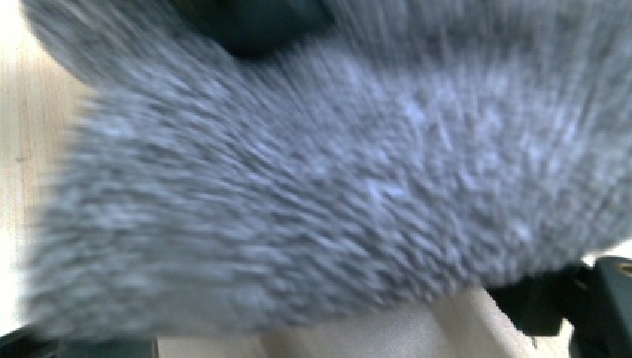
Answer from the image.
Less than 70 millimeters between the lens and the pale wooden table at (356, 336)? No
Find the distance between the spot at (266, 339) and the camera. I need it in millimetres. 84
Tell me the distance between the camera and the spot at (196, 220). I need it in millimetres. 58
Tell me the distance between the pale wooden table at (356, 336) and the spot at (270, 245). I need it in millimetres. 49
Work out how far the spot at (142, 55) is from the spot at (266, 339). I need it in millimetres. 72
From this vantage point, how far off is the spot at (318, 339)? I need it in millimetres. 90
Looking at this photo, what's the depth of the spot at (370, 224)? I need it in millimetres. 59
